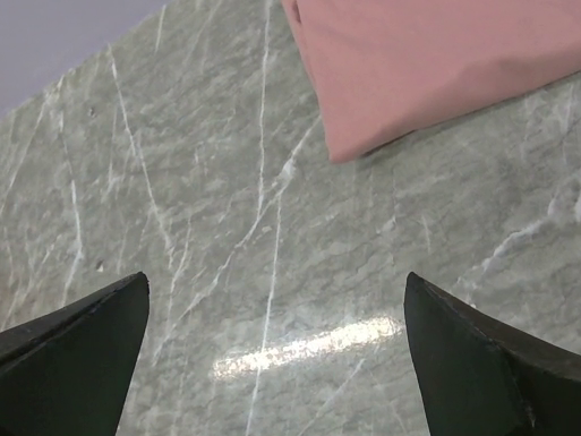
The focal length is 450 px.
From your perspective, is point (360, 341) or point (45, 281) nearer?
point (360, 341)

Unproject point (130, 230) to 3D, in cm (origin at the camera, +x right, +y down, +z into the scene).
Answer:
(-16.4, 1.3, 45.6)

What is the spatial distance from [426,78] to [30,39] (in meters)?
0.48

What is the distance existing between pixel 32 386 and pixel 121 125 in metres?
0.47

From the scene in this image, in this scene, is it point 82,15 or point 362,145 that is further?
point 82,15

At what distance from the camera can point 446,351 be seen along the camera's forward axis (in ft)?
0.35

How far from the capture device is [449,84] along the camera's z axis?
301 mm

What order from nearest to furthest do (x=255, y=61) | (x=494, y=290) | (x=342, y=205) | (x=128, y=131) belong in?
1. (x=494, y=290)
2. (x=342, y=205)
3. (x=255, y=61)
4. (x=128, y=131)

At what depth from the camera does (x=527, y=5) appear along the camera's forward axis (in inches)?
11.55

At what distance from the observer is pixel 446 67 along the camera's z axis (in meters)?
0.30

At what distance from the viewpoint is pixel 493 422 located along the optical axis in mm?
81

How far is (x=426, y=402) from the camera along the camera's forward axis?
0.402 feet

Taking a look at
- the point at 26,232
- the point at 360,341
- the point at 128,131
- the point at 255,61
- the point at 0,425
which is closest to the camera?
the point at 0,425

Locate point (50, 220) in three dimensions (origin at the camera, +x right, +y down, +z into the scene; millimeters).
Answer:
(-285, 3, 525)

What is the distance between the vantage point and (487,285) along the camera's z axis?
0.949 feet

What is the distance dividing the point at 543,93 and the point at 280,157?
205 millimetres

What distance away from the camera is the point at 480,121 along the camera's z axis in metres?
0.32

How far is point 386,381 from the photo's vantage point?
303 mm

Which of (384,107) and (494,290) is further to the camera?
(384,107)

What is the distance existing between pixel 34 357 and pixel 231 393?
0.30 metres

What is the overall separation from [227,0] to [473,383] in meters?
0.48

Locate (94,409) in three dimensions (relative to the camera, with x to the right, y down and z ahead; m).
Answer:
(-0.049, 0.047, 0.108)

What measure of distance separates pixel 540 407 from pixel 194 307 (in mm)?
355
